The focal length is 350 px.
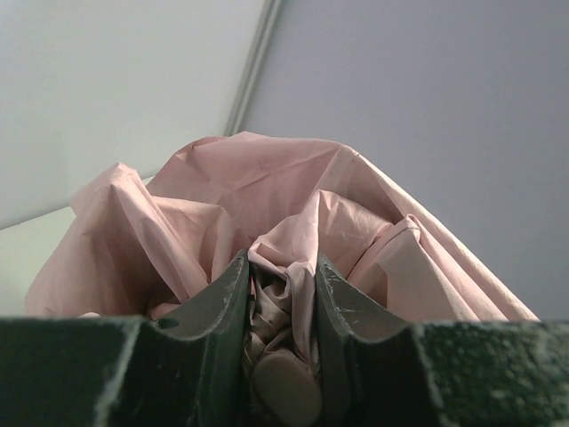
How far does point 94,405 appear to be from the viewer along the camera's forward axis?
30 millimetres

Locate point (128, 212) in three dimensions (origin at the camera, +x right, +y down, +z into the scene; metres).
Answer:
(-0.070, 0.001, 0.156)

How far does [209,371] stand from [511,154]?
705 millimetres

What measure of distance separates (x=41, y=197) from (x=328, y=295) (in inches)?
23.16

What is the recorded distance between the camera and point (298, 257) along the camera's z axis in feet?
0.403

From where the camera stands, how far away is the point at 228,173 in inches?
7.74

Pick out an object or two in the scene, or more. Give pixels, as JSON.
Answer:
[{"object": "umbrella", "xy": [292, 204]}]

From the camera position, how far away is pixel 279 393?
0.091 m

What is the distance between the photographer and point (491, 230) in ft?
2.219

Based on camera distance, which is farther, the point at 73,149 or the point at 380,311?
the point at 73,149

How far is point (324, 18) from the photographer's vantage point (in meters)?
0.691

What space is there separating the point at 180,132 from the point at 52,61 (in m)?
0.302

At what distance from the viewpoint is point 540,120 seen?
570mm

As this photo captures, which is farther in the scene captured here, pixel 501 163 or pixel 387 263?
pixel 501 163

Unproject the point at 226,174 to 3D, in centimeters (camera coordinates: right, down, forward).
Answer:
(-3.2, -2.0, 19.7)

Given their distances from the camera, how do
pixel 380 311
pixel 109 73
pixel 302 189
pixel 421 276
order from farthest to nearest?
pixel 109 73 → pixel 302 189 → pixel 421 276 → pixel 380 311

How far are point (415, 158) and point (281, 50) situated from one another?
37.0cm

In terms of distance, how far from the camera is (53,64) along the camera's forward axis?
1.424ft
